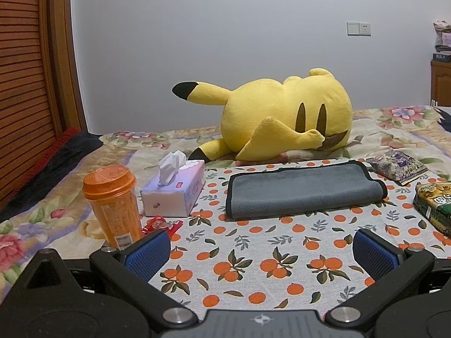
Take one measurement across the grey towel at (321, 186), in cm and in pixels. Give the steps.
Physical size ≈ 29.9 cm
Edge pixels: (227, 198), (380, 180)
Size in the image = sqrt((380 - 227)^2 + (198 - 180)^2) = 154 px
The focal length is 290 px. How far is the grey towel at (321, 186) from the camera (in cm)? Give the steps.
Distance = focal length * physical size / size in the image = 290 * 29.9 / 154 = 56.3 cm
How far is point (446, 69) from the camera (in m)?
1.588
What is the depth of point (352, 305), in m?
0.063
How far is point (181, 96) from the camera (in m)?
0.779
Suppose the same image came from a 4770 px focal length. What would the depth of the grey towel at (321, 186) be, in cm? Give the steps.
Distance = focal length * physical size / size in the image = 4770 * 29.9 / 154 = 926.1 cm
